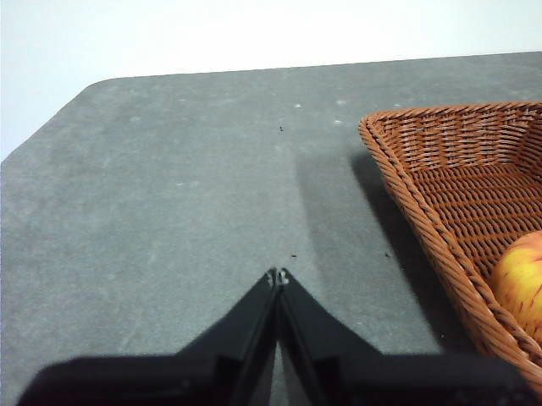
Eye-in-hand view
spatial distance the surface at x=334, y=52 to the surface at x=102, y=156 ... 18 inches
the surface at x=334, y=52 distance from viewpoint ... 28 inches
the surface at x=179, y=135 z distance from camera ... 20 inches
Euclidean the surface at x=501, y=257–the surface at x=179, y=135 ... 16 inches
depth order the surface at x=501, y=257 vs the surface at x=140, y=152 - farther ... The surface at x=140, y=152
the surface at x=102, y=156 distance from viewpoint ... 18 inches
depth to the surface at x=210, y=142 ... 19 inches
